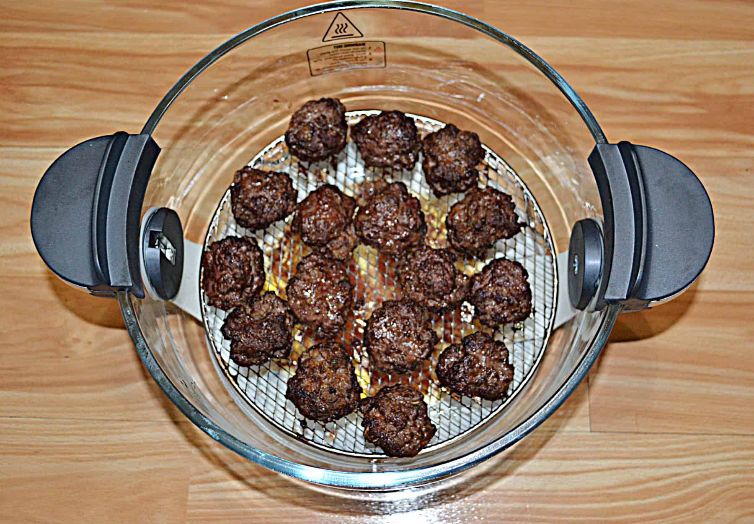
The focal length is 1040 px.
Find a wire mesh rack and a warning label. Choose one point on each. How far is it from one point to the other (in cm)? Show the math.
Wire mesh rack: pixel (382, 289), depth ≈ 56.1 cm
Warning label: pixel (346, 56), depth ≈ 57.0 cm
Difference in the image plane ≈ 12.8 cm
Depth difference = 57.0 - 56.1 = 0.9 cm
Total distance = √(difference in the image plane² + depth difference²) = √(12.8² + 0.9²) = 12.8 cm
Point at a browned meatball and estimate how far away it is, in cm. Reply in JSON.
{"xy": [321, 293], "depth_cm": 53.8}
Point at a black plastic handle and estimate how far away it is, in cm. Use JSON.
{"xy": [640, 231], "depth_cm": 46.9}
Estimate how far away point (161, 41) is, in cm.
59.8
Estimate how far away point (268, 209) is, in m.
0.551
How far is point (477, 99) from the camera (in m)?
0.580
